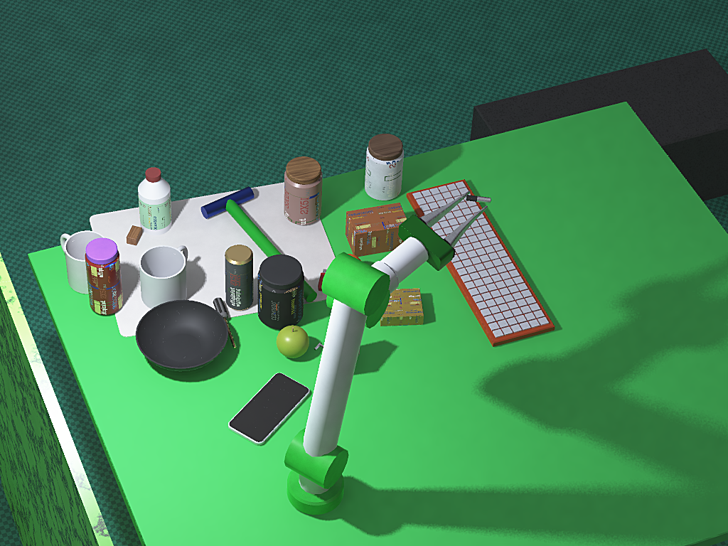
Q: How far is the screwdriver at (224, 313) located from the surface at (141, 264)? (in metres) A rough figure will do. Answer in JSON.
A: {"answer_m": 0.2}
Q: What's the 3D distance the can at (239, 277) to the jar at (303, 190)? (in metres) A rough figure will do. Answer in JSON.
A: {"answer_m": 0.3}
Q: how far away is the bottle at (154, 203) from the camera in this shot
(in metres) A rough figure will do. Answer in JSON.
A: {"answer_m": 3.6}
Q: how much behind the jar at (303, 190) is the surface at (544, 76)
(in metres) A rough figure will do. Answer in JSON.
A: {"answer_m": 1.5}
